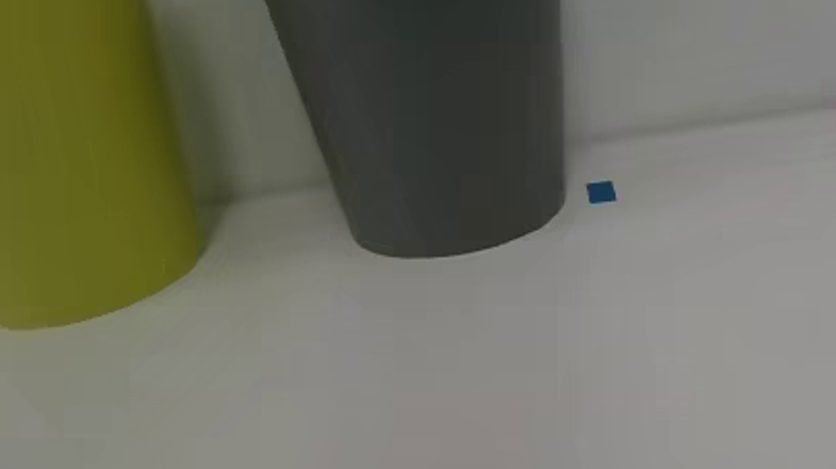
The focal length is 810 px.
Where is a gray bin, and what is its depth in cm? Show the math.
Position in the image: (431, 60)
Edges: (294, 77), (560, 34)
Apparent span = sqrt((560 - 294)^2 + (77 - 34)^2) = 269 px
Actual span ≈ 16.7 cm
Depth = focal length * actual span / apparent span = 810 * 16.7 / 269 = 50.3 cm
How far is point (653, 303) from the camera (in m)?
0.44
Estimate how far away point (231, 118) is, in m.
0.65
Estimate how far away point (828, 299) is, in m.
0.41
